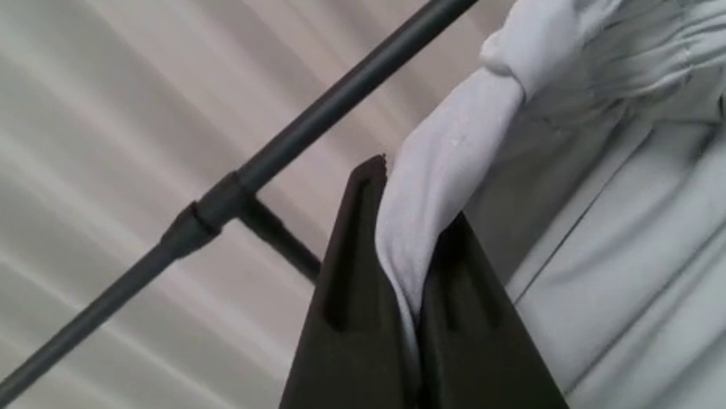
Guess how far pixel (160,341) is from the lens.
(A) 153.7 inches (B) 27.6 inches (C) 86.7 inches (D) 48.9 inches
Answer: D
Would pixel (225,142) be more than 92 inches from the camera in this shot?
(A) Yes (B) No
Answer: B
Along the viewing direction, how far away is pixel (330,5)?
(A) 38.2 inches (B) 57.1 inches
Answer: A
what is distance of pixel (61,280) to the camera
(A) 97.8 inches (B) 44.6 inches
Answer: B
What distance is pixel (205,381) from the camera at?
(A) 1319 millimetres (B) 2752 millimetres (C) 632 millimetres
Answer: A
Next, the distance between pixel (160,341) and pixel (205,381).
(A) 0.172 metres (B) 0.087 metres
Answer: A
